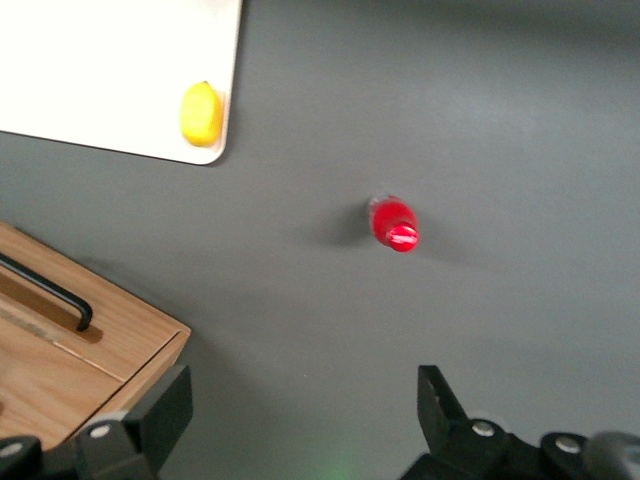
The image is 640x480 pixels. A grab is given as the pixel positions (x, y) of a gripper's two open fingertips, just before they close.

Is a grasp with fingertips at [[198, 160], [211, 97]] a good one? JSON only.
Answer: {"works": false, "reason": "finger_hits_object"}

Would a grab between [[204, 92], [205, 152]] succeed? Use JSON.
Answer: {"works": false, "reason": "finger_hits_object"}

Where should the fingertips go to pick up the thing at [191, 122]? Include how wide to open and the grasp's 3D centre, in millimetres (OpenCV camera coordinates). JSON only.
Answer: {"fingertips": [[177, 115], [233, 119]], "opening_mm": 77, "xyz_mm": [-161, -166, 519]}

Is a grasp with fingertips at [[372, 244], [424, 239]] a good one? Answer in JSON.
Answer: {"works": true}

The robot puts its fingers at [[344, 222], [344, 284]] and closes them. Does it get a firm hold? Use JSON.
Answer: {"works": false, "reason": "misses"}

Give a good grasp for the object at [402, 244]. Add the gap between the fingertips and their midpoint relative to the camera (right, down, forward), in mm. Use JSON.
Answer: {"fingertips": [[367, 241], [425, 219]], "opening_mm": 63, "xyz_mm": [74, -10, 399]}

